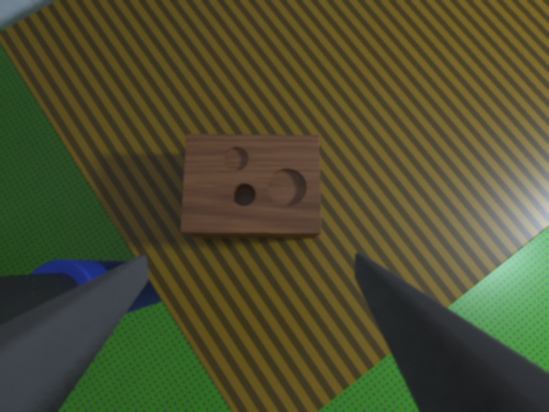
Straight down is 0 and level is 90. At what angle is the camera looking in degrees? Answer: Roughly 10 deg
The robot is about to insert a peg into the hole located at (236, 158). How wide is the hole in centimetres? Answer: Roughly 2.8 cm
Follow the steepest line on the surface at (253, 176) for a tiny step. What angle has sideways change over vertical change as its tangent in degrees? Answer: Roughly 90 deg
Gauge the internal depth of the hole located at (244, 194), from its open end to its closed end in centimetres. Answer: Roughly 2.1 cm
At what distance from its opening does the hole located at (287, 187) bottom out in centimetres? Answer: Roughly 0.7 cm
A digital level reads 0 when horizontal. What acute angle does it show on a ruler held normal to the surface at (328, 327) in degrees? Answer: Roughly 90 deg
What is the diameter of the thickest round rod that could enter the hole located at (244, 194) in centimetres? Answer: Roughly 2.6 cm
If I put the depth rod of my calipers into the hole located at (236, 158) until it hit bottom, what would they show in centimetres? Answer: Roughly 0.5 cm
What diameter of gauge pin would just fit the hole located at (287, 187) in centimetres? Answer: Roughly 4.4 cm
